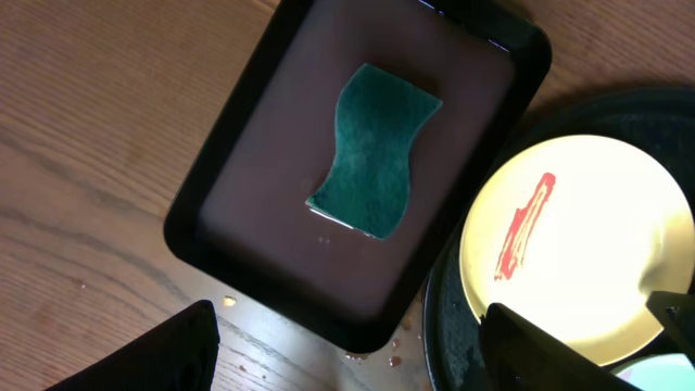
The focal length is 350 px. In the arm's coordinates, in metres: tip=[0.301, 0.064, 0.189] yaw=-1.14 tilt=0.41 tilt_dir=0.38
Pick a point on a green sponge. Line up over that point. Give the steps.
Green sponge: pixel (384, 109)
Going straight down, the gripper lands at: (343, 226)
Offset right in the image ≈ 0.029 m
Offset up in the image ≈ 0.090 m
Image right, in the arm's axes = (cos(yaw), sin(yaw)) = (cos(-1.14), sin(-1.14)) = (0.418, -0.909)
Image up, in the arm's axes = (-sin(yaw), cos(yaw)) = (0.909, 0.418)
Move = offset right · image right + offset up · image up = 0.029 · (0.418, -0.909) + 0.090 · (0.909, 0.418) = (0.094, 0.011) m
Goal = tip + move = (0.301, 0.064) + (0.094, 0.011) = (0.395, 0.075) m
Distance to move = √(0.094² + 0.011²) = 0.095 m
Already lined up (within 0.02 m)? 0.095 ≥ 0.02, so no
